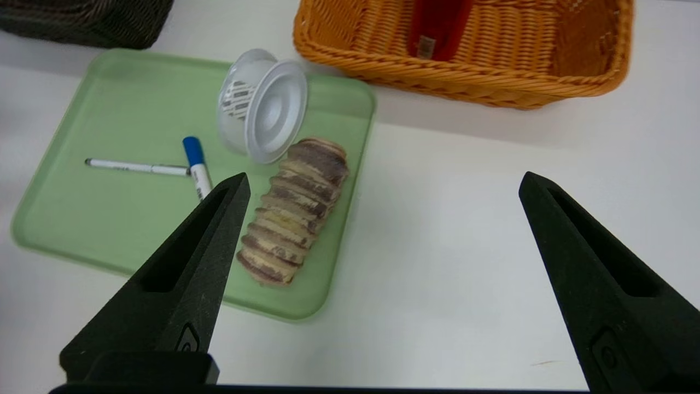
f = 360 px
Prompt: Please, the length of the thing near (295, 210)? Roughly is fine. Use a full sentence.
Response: The object referred to as the thing near (295, 210) is roughly 6 inches long.

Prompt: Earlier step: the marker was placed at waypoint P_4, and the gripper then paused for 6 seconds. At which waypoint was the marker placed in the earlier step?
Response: Waypoint P_4.

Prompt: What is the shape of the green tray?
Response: The green tray is rectangular with rounded corners.

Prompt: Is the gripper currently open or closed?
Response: It is open.

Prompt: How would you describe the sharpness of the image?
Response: Slightly soft, but clear overall.

